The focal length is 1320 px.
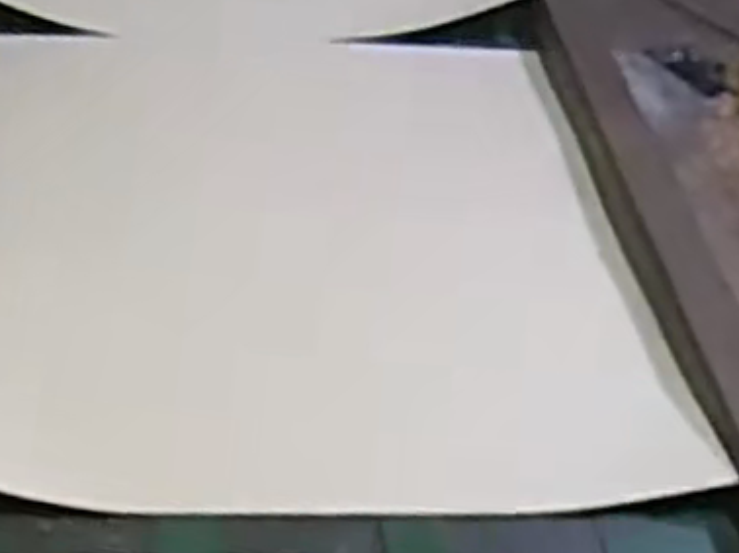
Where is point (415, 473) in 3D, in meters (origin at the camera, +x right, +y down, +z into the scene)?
(0.025, 0.112, 0.766)

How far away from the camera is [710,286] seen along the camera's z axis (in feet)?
2.775

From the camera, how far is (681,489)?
2.406ft

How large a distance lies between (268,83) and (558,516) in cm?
44.8

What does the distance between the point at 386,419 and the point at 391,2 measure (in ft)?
1.512

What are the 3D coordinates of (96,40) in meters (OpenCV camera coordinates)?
(-0.219, -0.191, 1.036)

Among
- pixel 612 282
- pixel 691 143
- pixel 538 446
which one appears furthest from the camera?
pixel 691 143

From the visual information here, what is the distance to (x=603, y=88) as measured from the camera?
0.990 m

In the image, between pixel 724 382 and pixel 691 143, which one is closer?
pixel 724 382

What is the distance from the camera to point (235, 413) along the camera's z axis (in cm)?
79.7

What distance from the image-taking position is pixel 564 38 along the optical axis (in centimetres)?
103.1

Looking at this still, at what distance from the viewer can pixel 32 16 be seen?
3.371 ft

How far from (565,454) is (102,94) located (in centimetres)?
45.1

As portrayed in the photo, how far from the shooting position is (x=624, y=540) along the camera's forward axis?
2.419 ft

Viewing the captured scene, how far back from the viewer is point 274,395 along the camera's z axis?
0.810m

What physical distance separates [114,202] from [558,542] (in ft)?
1.226

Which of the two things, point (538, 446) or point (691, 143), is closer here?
point (538, 446)

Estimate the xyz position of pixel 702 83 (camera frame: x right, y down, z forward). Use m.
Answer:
(0.263, -0.155, 1.081)

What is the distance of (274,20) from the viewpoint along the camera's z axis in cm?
110.3

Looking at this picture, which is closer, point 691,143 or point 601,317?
point 601,317

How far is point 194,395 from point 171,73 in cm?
32.9

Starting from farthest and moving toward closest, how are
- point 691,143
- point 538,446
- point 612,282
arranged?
point 691,143, point 612,282, point 538,446

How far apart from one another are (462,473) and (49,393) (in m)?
0.241
